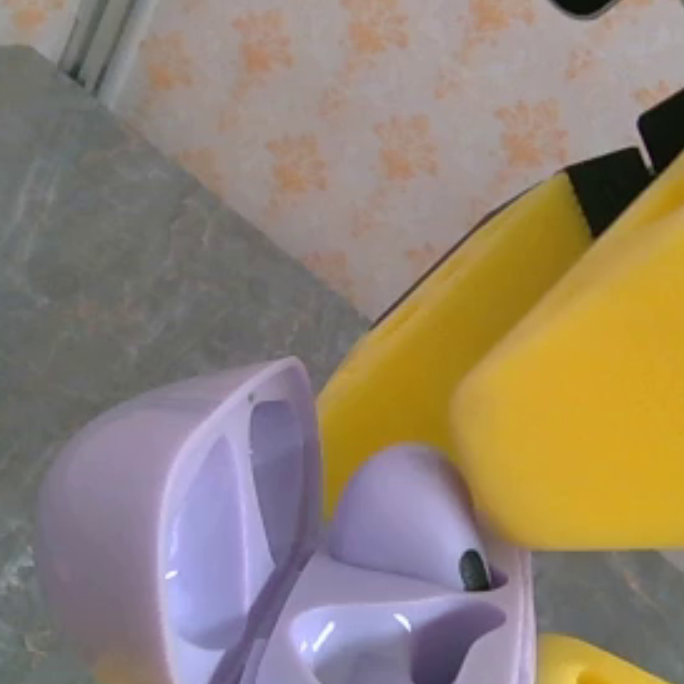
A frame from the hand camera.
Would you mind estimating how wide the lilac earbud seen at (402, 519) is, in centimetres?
1.2 centimetres.
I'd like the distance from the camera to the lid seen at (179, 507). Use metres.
0.066 metres.
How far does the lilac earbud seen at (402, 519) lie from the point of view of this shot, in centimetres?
8.3 centimetres.
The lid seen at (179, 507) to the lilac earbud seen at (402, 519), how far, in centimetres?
2.3 centimetres.
